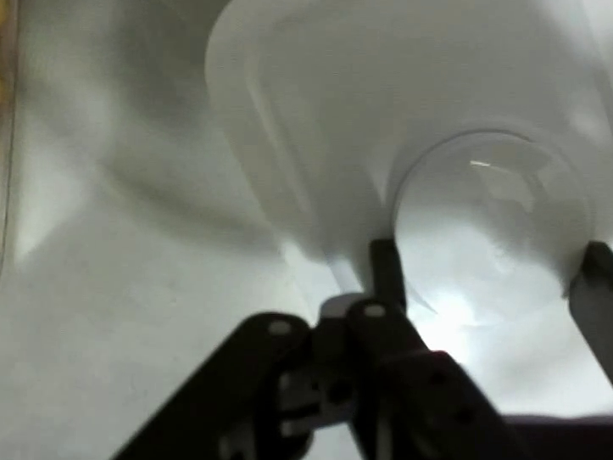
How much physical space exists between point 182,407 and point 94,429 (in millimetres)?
195

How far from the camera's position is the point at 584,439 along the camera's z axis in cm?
8.9

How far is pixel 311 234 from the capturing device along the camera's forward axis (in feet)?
0.570

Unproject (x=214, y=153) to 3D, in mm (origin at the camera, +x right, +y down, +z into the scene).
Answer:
(-33, -28, 234)

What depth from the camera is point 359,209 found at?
0.558 ft

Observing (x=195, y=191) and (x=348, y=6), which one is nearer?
(x=348, y=6)

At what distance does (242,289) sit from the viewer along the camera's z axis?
250 mm

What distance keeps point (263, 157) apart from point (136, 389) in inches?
5.65

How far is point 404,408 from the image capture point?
0.297 ft

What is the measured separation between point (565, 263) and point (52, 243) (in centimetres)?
18.7

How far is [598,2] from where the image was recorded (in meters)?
0.148

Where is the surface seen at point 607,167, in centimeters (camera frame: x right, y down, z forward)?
(8.5, -1.8, 16.6)

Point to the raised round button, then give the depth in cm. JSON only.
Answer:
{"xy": [494, 190], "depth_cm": 16.0}

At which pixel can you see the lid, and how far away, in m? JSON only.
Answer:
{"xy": [422, 62], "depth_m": 0.154}

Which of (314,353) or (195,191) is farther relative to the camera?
(195,191)

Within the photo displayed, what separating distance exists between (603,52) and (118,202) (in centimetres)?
17.5

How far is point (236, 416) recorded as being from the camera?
9.6 cm

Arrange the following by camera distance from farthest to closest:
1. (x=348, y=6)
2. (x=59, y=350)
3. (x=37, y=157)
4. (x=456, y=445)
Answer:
1. (x=59, y=350)
2. (x=37, y=157)
3. (x=348, y=6)
4. (x=456, y=445)

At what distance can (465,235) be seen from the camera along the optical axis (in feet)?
0.536
